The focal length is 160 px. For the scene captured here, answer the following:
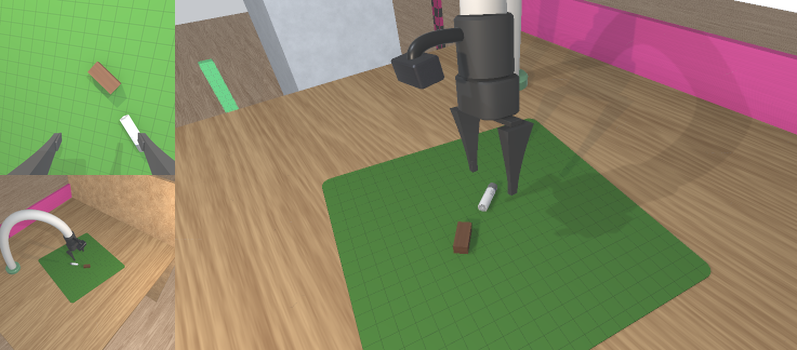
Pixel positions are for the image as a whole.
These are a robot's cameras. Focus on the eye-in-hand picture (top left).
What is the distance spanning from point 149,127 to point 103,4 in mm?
177

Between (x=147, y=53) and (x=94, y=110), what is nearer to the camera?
(x=147, y=53)

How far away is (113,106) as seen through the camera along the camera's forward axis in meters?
0.223

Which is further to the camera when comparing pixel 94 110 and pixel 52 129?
pixel 52 129

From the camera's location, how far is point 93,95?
22.9cm

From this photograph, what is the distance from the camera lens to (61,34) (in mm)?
232

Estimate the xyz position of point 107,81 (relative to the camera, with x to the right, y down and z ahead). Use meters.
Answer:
(0.026, -0.008, 0.208)

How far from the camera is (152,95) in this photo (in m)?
0.208

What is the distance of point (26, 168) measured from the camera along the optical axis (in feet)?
0.324

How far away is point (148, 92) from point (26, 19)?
0.206 m

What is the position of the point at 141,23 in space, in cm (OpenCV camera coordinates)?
(6.9, -8.3, 20.2)

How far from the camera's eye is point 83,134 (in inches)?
9.43

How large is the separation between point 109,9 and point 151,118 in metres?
0.157

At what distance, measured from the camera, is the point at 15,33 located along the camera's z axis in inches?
9.90

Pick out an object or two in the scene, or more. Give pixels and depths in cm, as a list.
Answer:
- battery (130, 130): 20.6 cm
- block (104, 77): 20.8 cm

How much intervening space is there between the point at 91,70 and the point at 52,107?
0.287ft

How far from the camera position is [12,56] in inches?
10.11
